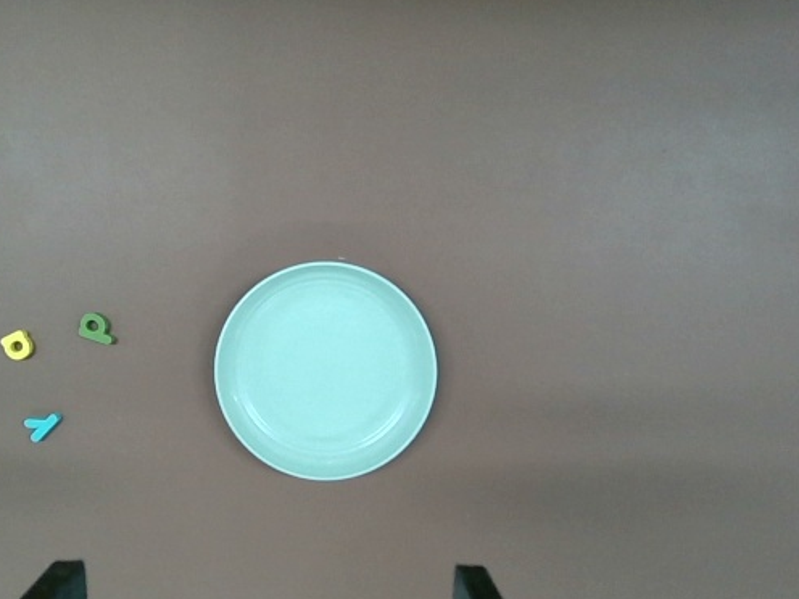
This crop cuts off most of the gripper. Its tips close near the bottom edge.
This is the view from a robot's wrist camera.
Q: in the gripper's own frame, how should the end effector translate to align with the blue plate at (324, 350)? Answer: Right by 2.2 cm and up by 1.4 cm
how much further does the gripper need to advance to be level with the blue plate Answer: 41.4 cm
